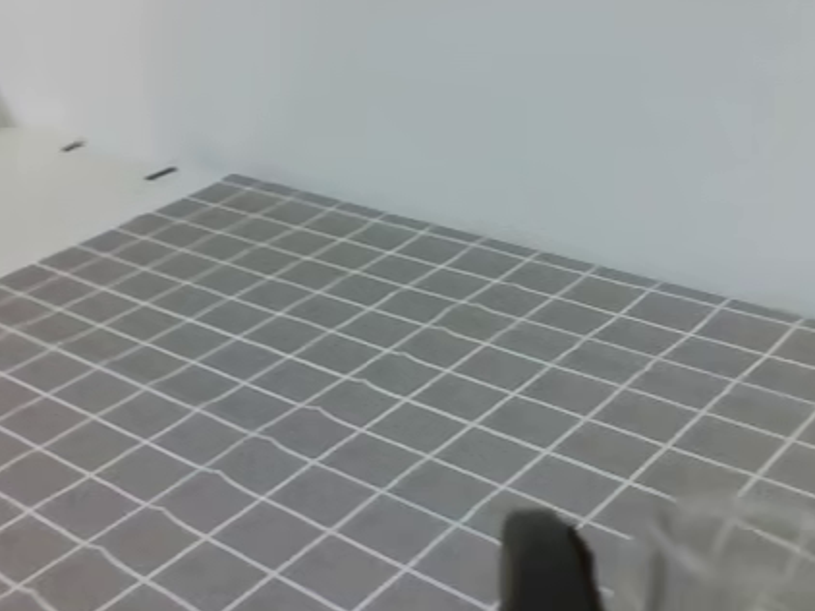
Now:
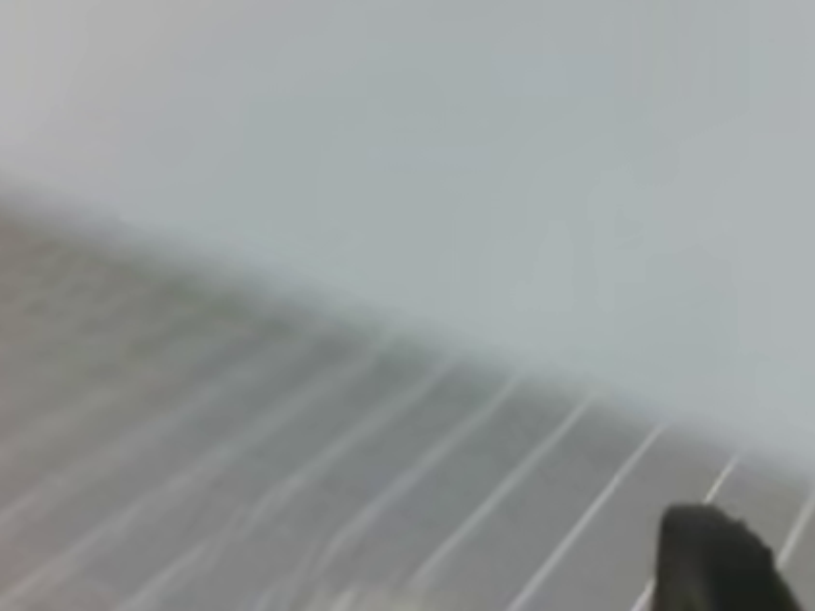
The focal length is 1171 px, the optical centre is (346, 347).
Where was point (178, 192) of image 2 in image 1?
[450, 176]
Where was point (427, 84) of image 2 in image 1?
[727, 37]
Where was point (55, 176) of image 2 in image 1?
[323, 170]
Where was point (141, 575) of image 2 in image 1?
[464, 599]
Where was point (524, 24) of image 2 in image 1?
out of view
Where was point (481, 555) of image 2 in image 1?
out of view
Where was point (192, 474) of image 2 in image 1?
[501, 485]
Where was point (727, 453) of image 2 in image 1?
out of view
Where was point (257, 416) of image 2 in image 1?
[561, 416]
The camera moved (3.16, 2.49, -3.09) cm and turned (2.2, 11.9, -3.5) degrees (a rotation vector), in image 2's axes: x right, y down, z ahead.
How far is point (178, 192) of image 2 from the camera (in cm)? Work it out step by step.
Same point in image 1: (450, 176)
Lens distortion: small
Without the rotation = (450, 176) rotated by (-2.2, -11.9, 3.5) degrees = (215, 221)
Shift in x = 215 - 178 = 37 px
Pixels from centre = 215 - 346 = -131 px
Depth = (focal length · move right - pixels from centre · move ahead) / shift = (1171 · 3.16 - (-131) · (-3.09)) / 37 = (3700.36 - 404.79) / 37 = 3295.57 / 37 = 89.1 cm
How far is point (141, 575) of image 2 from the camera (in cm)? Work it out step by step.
Same point in image 1: (464, 599)
Lens distortion: small
Without the rotation = (464, 599) rotated by (-2.2, -11.9, 3.5) degrees = (203, 647)
Shift in y = 647 - 575 = 72 px
Pixels from centre = 647 - 347 = 300 px
Depth = (focal length · move down - pixels from centre · move ahead) / shift = (1171 · 2.49 - 300 · (-3.09)) / 72 = (2915.79 - (-927)) / 72 = 3842.79 / 72 = 53.4 cm
